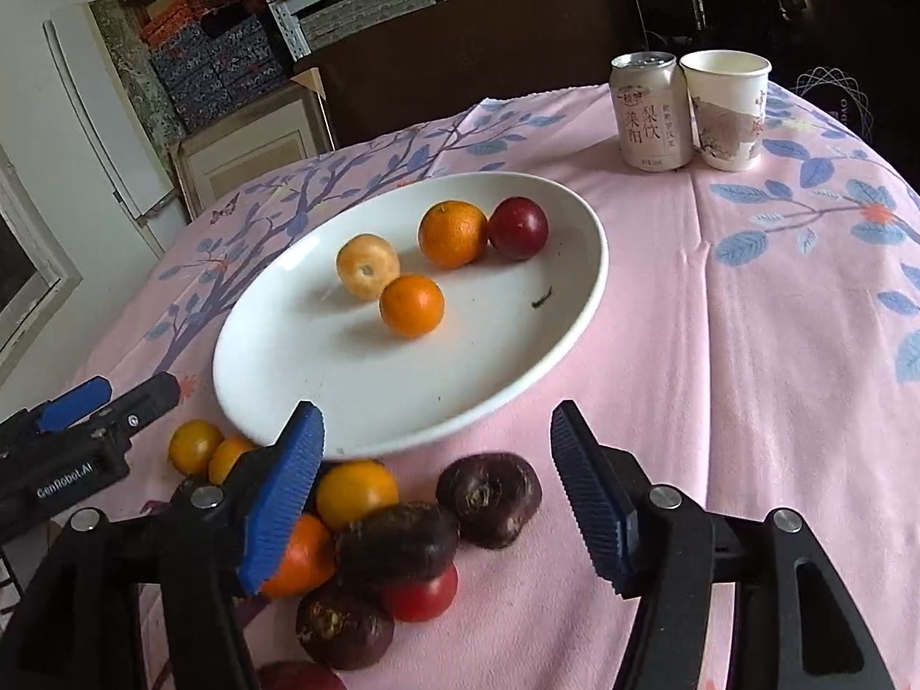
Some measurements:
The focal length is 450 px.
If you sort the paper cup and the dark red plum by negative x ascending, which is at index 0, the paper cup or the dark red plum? the paper cup
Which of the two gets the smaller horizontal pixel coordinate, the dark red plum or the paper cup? the dark red plum
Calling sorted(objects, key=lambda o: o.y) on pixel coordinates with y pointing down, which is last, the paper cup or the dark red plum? the dark red plum
